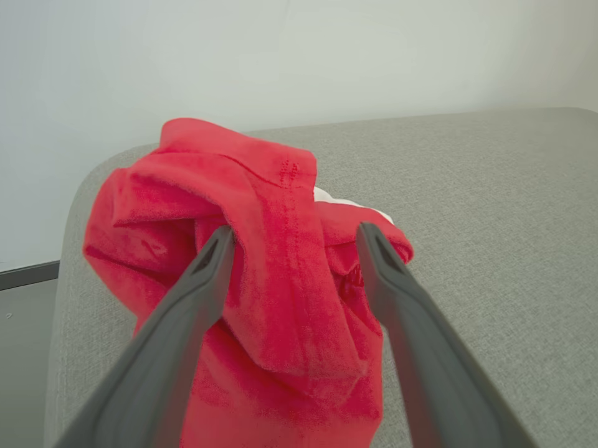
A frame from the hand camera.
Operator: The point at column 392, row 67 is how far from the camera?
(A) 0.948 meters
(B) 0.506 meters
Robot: B
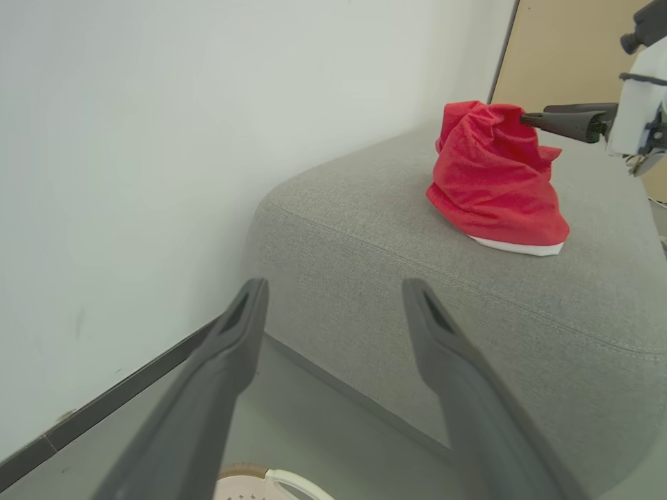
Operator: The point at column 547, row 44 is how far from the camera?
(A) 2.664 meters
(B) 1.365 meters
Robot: B
